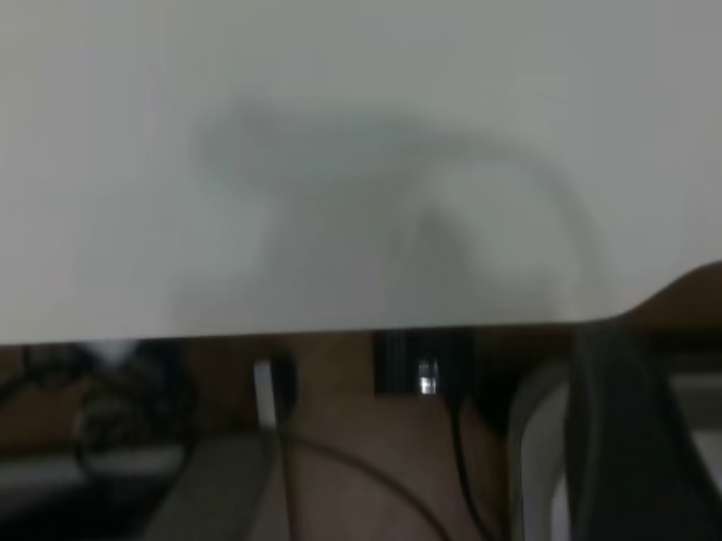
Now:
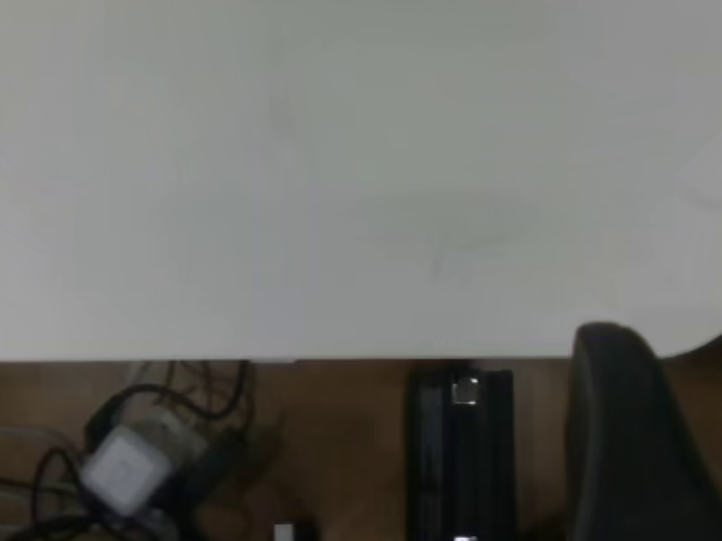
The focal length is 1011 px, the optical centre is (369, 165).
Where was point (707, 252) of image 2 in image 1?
[633, 228]
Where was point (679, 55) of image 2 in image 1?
[612, 41]
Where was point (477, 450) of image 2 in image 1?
hidden
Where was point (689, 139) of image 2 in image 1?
[619, 123]
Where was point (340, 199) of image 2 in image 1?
[294, 188]
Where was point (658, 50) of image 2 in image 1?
[592, 36]
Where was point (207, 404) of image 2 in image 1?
hidden
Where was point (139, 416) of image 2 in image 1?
hidden
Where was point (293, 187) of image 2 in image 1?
[250, 178]
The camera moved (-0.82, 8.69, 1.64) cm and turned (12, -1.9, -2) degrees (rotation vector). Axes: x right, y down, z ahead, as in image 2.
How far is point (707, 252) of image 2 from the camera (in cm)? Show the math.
In image 1: (633, 228)
Lens distortion: small
With the camera's turn undone = (633, 228) rotated by (-12, 1.9, 2) degrees = (674, 459)
Parallax in y = 459 - 252 = 207 px
Pixels from centre = 459 - 165 = 294 px
Depth = (focal length × move down - pixels from centre × move ahead) / parallax = (1011 × 8.69 - 294 × 1.64) / 207 = (8785.59 - 482.16) / 207 = 8303.43 / 207 = 40.1 cm
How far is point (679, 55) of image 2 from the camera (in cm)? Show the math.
In image 1: (612, 41)
Lens distortion: small
With the camera's turn undone = (612, 41) rotated by (-12, 1.9, 2) degrees = (648, 263)
Parallax in y = 263 - 55 = 208 px
Pixels from centre = 263 - 165 = 98 px
Depth = (focal length × move down - pixels from centre × move ahead) / parallax = (1011 × 8.69 - 98 × 1.64) / 208 = (8785.59 - 160.72) / 208 = 8624.87 / 208 = 41.5 cm
